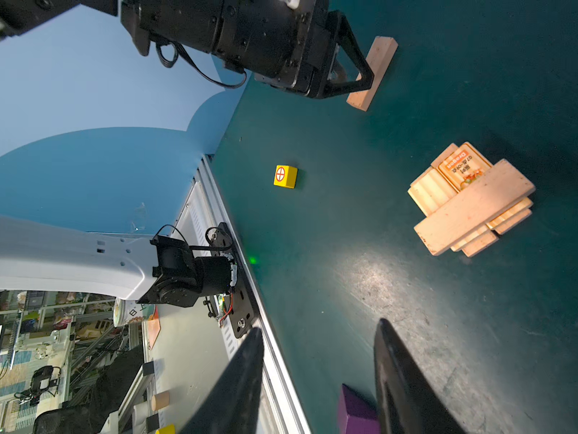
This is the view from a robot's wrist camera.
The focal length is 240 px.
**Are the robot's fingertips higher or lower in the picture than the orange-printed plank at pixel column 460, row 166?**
lower

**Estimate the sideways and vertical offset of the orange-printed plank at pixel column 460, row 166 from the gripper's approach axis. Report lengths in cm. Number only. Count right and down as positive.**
[12, -2]

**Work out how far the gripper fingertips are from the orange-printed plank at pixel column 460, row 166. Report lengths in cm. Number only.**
17

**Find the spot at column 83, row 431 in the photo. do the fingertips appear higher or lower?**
higher

